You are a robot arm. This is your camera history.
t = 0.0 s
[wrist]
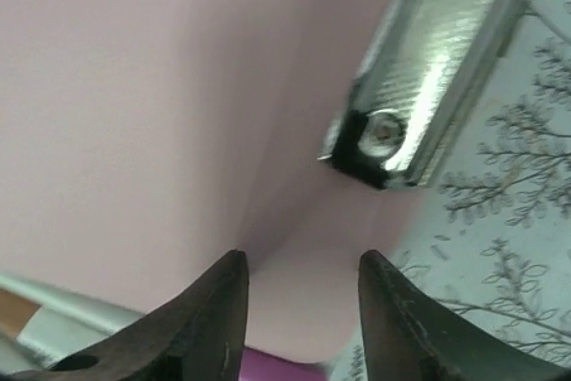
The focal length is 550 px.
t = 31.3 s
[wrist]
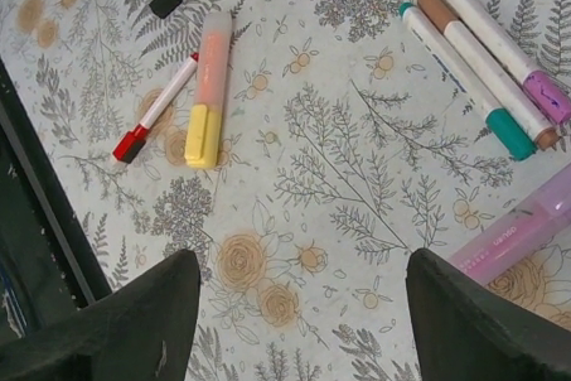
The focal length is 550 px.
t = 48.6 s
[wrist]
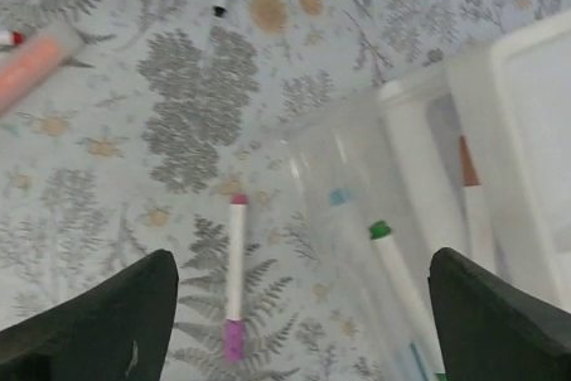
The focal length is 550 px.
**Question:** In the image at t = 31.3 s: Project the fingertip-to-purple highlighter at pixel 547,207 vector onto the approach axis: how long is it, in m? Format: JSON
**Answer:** {"estimate_m": 0.09}

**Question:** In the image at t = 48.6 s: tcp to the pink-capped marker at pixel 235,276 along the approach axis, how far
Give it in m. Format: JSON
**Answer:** {"estimate_m": 0.13}

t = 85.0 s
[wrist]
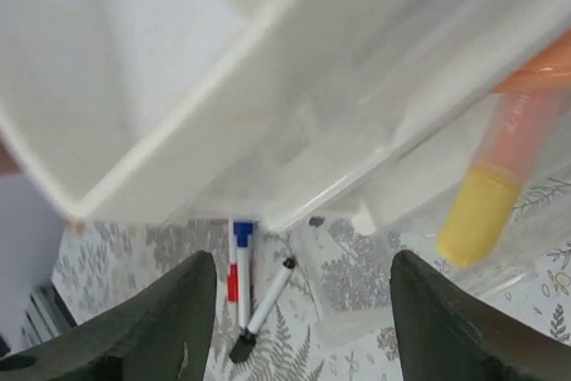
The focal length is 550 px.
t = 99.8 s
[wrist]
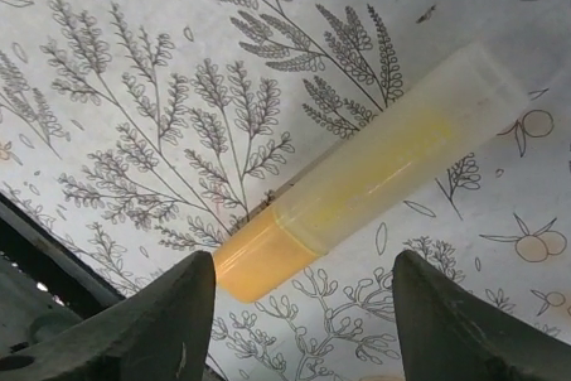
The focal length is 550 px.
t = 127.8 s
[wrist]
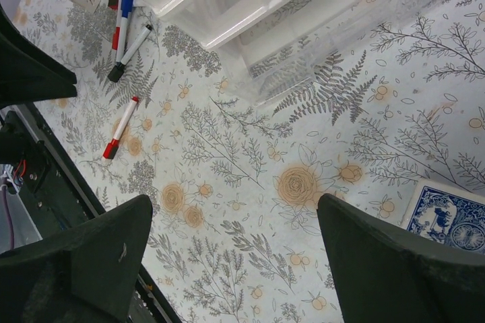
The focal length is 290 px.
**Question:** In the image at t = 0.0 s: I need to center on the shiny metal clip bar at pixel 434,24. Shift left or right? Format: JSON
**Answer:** {"estimate": "right"}

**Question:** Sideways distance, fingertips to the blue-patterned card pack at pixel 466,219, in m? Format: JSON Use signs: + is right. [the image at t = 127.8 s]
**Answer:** {"right_m": 0.18}

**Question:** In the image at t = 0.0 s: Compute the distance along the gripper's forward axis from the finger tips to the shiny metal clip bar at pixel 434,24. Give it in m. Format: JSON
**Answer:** {"estimate_m": 0.04}

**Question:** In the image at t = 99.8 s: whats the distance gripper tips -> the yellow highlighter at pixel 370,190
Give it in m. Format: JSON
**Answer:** {"estimate_m": 0.03}

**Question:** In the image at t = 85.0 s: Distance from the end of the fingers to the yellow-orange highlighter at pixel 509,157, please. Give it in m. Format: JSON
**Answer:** {"estimate_m": 0.11}

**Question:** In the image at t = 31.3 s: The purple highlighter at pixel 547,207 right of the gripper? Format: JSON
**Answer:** {"estimate": true}

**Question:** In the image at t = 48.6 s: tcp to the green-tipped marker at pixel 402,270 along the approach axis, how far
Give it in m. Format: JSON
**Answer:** {"estimate_m": 0.07}

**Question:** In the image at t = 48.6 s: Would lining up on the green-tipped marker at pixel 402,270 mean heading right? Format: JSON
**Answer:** {"estimate": true}

